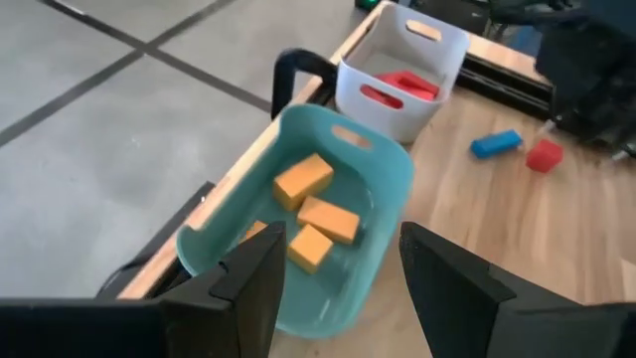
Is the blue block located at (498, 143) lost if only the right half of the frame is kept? no
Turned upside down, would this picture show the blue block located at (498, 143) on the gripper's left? yes
